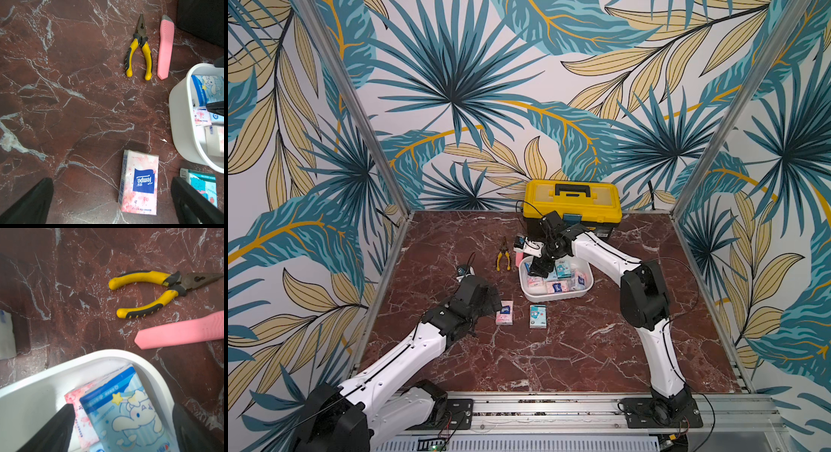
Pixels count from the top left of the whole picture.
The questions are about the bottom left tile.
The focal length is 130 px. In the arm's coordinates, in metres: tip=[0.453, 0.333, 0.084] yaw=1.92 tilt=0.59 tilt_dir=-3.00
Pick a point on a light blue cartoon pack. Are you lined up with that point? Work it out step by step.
Light blue cartoon pack: pixel (127, 410)
Spot straight below the gripper: (122, 406)
Error right in the picture ≈ 0.004 m
Error up in the picture ≈ -0.004 m
Picture right, in the arm's axes = (cos(yaw), sin(yaw)) = (cos(1.92), sin(1.92)) = (-0.342, 0.940)
Picture up, in the arm's axes = (-sin(yaw), cos(yaw)) = (-0.940, -0.342)
Move = error right × picture right + error up × picture up = 0.004 × (-0.342, 0.940) + (-0.004) × (-0.940, -0.342) = (0.002, 0.005) m
Target = tip + move = (0.453, 0.333) + (0.002, 0.005) = (0.455, 0.338) m
Length of the move = √(0.002² + 0.005²) = 0.005 m
Lined up (within 0.02 m)? 0.005 < 0.02, so yes
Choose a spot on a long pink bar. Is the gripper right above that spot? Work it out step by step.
Long pink bar: pixel (191, 329)
Spot straight below the gripper: (122, 406)
Error right in the picture ≈ 0.096 m
Error up in the picture ≈ 0.070 m
Picture right, in the arm's axes = (cos(yaw), sin(yaw)) = (cos(1.92), sin(1.92)) = (-0.342, 0.940)
Picture up, in the arm's axes = (-sin(yaw), cos(yaw)) = (-0.940, -0.342)
Move = error right × picture right + error up × picture up = 0.096 × (-0.342, 0.940) + 0.070 × (-0.940, -0.342) = (-0.099, 0.066) m
Target = tip + move = (0.453, 0.333) + (-0.099, 0.066) = (0.354, 0.399) m
Length of the move = √((-0.099)² + 0.066²) = 0.119 m
Lined up (within 0.02 m)? 0.119 ≥ 0.02, so no
